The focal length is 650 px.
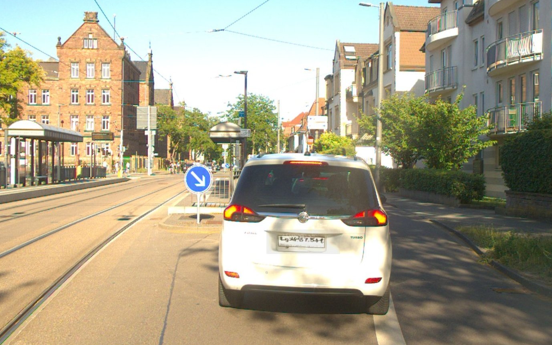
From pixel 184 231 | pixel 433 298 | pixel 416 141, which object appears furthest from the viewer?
pixel 416 141

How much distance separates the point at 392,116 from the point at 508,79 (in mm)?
8006

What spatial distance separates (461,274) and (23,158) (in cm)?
2800

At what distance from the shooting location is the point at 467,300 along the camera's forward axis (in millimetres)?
7646

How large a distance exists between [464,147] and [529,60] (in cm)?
455

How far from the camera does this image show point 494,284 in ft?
29.4

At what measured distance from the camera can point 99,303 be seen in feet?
23.5

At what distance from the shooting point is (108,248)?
11.7 meters

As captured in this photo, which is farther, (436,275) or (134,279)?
(436,275)

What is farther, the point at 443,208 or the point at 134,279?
the point at 443,208

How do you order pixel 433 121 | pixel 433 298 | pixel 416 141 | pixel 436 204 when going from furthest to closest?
1. pixel 416 141
2. pixel 433 121
3. pixel 436 204
4. pixel 433 298

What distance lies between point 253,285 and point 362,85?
59056 millimetres

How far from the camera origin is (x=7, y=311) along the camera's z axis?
21.9 ft

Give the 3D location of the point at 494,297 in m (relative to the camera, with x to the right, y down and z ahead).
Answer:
(2.67, 1.46, 7.92)

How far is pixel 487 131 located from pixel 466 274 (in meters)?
19.4

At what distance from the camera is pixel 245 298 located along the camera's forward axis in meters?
6.25

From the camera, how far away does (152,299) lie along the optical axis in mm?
7377

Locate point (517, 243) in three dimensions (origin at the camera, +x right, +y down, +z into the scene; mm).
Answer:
(3966, 1112, 10644)

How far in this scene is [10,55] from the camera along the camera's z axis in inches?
2186

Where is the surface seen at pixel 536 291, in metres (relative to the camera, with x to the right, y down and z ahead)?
(3.43, 1.48, 8.51)

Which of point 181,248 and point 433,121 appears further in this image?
point 433,121

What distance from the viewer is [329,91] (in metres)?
75.1

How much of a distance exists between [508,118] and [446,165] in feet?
11.2
